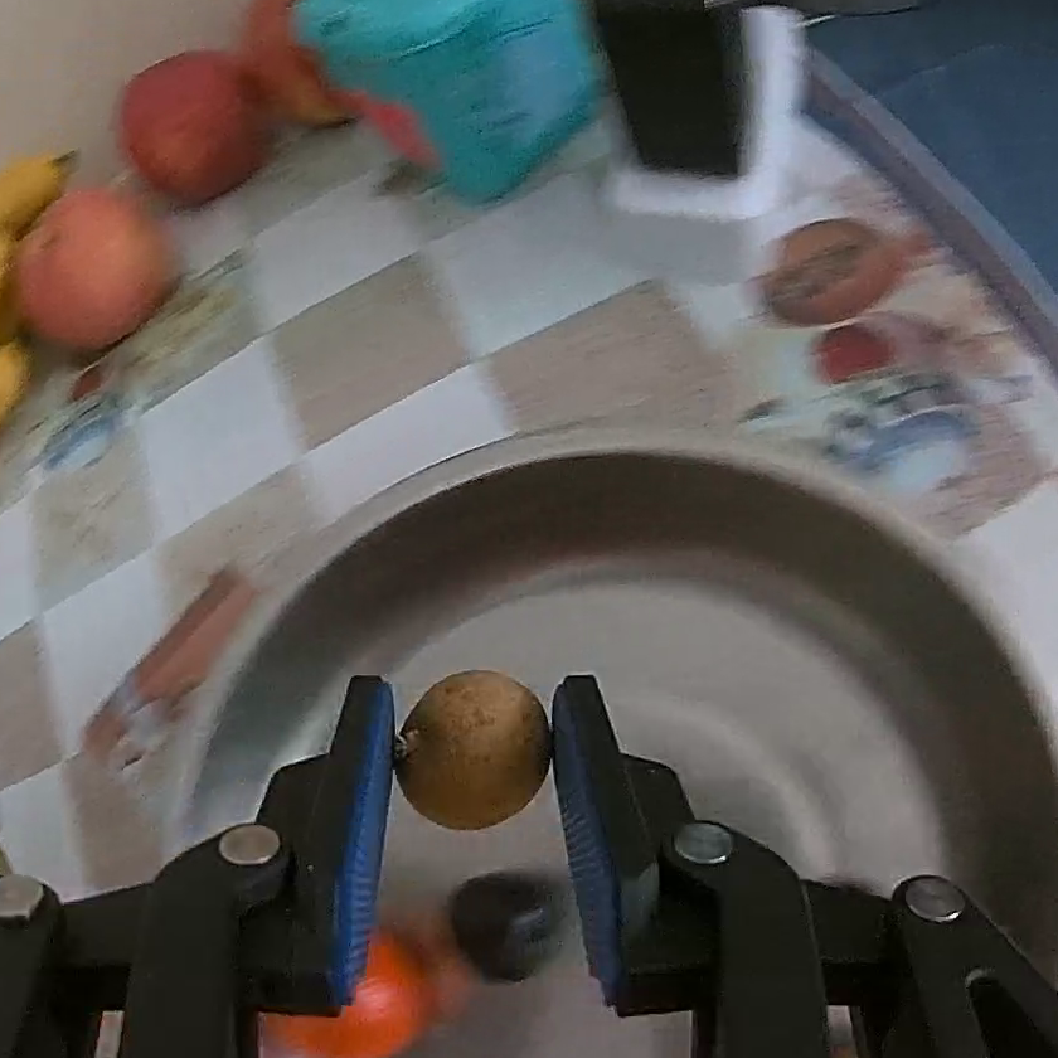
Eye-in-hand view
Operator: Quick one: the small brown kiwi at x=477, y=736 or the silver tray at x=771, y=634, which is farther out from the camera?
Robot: The silver tray
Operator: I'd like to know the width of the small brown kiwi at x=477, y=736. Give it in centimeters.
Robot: 2.4 cm
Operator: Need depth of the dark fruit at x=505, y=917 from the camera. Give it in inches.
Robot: 6.4 in
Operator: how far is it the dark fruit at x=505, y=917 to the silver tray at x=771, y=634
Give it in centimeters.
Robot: 9.7 cm
